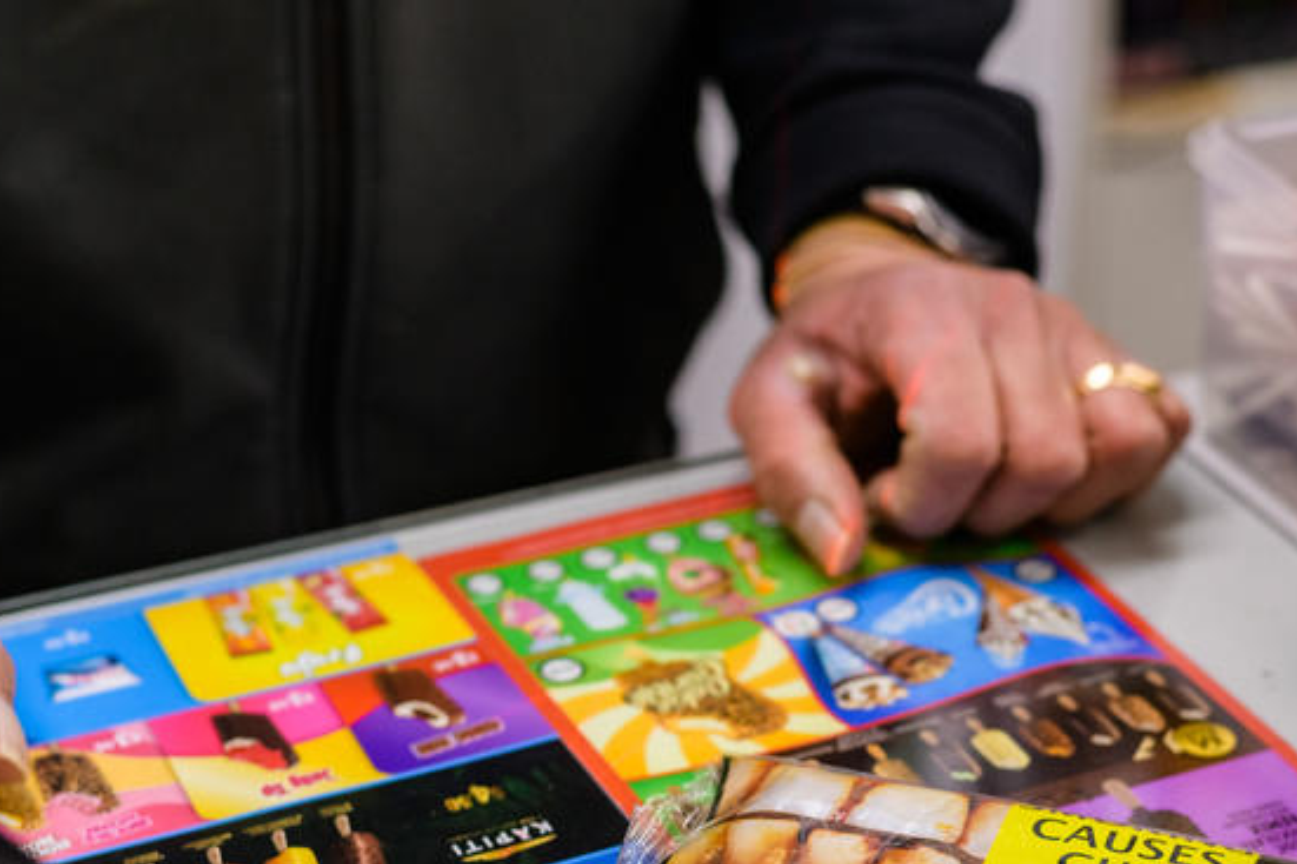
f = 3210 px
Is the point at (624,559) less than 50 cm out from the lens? No
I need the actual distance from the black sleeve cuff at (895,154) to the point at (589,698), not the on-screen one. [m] 0.270 m
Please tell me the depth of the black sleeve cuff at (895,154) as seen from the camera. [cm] 107.4 cm
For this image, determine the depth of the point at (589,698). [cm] 90.3 cm
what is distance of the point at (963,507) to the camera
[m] 0.964 m
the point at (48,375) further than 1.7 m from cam No
